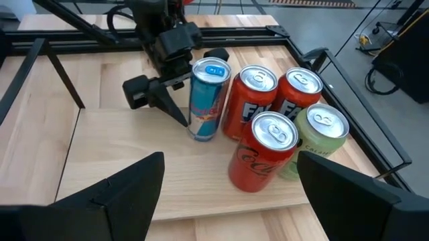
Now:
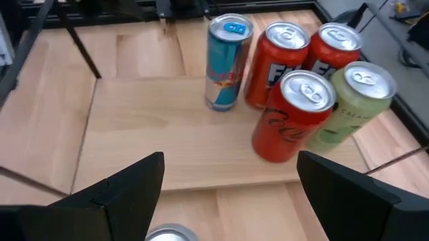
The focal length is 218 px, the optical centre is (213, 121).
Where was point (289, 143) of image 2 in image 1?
[261, 176]
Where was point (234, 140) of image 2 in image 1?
[212, 170]
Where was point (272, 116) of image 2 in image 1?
[244, 152]
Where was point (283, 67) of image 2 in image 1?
[255, 106]
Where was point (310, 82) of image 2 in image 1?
[277, 122]
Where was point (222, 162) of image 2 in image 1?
[200, 192]
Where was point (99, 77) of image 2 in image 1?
[82, 107]
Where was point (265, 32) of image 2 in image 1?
[239, 74]
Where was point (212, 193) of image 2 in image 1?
[191, 223]
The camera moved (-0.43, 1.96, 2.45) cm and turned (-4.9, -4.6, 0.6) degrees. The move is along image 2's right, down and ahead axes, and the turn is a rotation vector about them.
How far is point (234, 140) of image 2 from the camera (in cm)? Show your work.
Same point in image 1: (212, 170)
Lens distortion: small
Corrected for the turn = (212, 170) rotated by (4.9, 4.6, -0.6) degrees = (230, 151)
Disparity in y = 151 - 140 = 11 px
Pixels from centre = 151 - 121 = 30 px
Depth = (focal length × move down - pixels from centre × move ahead) / disparity = (218 × 1.96 - 30 × 2.45) / 11 = (427.28 - 73.5) / 11 = 353.78 / 11 = 32.2 cm
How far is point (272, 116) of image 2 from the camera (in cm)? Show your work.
Same point in image 1: (244, 152)
Lens distortion: small
Corrected for the turn = (244, 152) rotated by (4.9, 4.6, -0.6) degrees = (262, 133)
Disparity in y = 133 - 116 = 17 px
Pixels from centre = 133 - 121 = 12 px
Depth = (focal length × move down - pixels from centre × move ahead) / disparity = (218 × 1.96 - 12 × 2.45) / 17 = (427.28 - 29.4) / 17 = 397.88 / 17 = 23.4 cm
